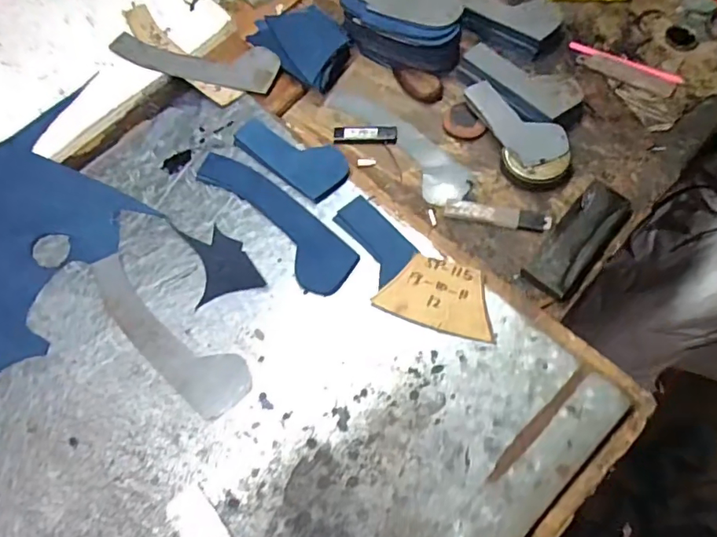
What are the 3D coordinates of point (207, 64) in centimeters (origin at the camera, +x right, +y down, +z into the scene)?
(-19.8, -26.7, 66.1)

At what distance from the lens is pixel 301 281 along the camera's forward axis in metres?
0.539

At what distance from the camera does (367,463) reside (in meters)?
0.465

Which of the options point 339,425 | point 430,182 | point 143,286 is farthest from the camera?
point 430,182

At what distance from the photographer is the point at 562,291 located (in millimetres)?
528

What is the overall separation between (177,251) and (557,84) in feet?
1.623

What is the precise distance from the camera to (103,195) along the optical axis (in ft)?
2.061

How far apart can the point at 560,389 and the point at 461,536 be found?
0.158m

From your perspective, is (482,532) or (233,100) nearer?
(482,532)

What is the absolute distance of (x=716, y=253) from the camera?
799 mm

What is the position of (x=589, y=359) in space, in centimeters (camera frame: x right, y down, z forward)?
(21.8, 8.6, 47.6)

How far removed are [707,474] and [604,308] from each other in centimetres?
66.6

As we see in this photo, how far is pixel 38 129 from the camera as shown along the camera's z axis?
634 mm

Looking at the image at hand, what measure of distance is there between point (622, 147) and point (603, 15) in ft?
0.819

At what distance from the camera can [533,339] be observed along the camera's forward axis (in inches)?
19.19

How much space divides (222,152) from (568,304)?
1.441 ft

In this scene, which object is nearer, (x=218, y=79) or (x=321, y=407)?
(x=321, y=407)

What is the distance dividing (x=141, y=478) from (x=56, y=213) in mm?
364

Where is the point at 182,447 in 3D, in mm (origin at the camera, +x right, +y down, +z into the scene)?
(-168, 171, 481)

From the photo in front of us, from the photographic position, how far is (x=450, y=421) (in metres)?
0.471

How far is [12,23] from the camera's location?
2.272 feet

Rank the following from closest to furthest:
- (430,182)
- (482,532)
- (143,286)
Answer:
(482,532)
(143,286)
(430,182)
